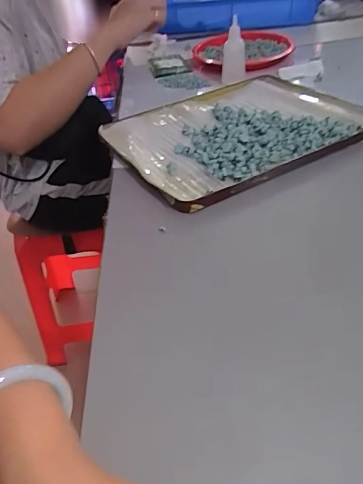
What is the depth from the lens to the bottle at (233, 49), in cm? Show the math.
Edges: (233, 15), (233, 83)
Actual size across the line of sight ≈ 10.5 cm
Size in pixels = 83 - 15 = 68 px
Focal length ≈ 400 px
Distance = focal length * actual size / size in pixels = 400 * 10.5 / 68 = 61.8 cm
